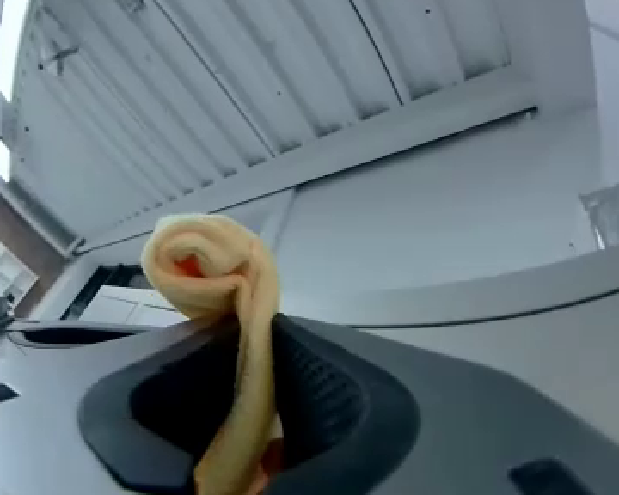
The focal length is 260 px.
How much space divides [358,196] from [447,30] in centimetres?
76.2

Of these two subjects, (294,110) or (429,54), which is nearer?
(429,54)

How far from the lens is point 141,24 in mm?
826

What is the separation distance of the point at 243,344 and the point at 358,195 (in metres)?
0.99

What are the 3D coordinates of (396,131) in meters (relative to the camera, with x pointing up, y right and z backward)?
(0.445, 0.362, -0.973)

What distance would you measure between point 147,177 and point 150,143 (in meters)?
0.42

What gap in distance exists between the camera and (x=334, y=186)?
1158mm

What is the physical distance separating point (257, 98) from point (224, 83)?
189 mm

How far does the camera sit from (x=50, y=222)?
10.463 feet

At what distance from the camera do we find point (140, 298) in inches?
16.20

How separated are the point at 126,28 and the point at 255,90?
83.1cm

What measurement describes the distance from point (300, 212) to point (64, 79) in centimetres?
201.9

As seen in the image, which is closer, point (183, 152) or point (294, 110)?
point (294, 110)

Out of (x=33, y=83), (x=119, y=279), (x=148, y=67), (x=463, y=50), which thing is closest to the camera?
(x=463, y=50)

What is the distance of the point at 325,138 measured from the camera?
1.23 metres

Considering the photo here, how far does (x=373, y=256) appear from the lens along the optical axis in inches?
33.32

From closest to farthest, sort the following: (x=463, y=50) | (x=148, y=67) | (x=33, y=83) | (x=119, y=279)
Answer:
(x=463, y=50)
(x=148, y=67)
(x=33, y=83)
(x=119, y=279)

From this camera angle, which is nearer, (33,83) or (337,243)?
(337,243)

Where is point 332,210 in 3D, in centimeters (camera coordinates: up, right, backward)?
(14.8, 9.7, -107.4)

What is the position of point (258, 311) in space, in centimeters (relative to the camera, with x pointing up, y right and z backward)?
(-2.7, -2.0, -10.8)

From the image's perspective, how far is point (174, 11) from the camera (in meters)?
0.78

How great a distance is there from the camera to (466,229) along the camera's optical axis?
0.72 meters

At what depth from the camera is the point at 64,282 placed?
2.92 metres
